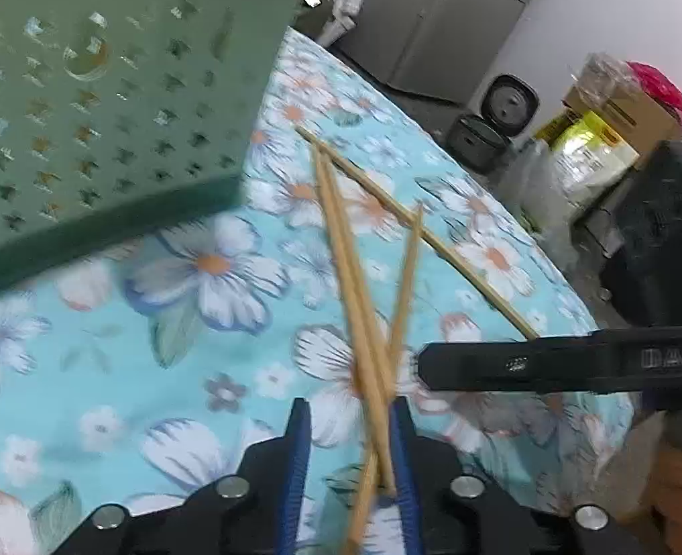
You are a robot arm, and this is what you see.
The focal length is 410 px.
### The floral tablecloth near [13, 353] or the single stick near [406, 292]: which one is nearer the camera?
The nearer to the camera, of the floral tablecloth near [13, 353] and the single stick near [406, 292], is the floral tablecloth.

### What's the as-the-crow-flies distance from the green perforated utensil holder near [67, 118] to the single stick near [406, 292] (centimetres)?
Measured in 3D, the distance from the green perforated utensil holder near [67, 118] to the single stick near [406, 292] is 18 centimeters.

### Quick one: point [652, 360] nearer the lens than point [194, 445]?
Yes

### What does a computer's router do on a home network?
A router passes data between the devices on a home network and the internet.

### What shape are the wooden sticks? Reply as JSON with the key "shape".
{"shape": "long and thin"}

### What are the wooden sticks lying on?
A blue floral tablecloth

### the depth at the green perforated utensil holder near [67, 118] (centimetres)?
The distance between the lens and the green perforated utensil holder near [67, 118] is 12 centimeters.

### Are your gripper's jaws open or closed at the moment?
My gripper's jaws are open, with a gap between them.

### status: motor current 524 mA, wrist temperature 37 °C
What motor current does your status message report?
The motor current is reported as 524 mA.

